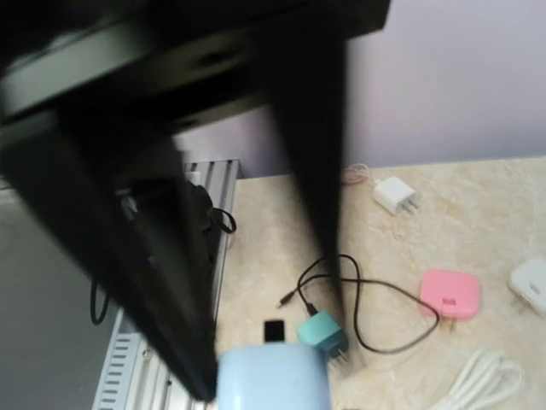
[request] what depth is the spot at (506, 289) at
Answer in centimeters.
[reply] 46.5 centimeters
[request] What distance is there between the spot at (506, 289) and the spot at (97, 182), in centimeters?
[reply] 50.1 centimeters
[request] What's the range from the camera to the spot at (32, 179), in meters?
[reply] 0.081 meters
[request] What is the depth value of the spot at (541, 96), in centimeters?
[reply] 58.7 centimeters
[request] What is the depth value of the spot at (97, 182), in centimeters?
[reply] 8.7 centimeters
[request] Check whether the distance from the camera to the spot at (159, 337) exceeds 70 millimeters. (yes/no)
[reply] yes
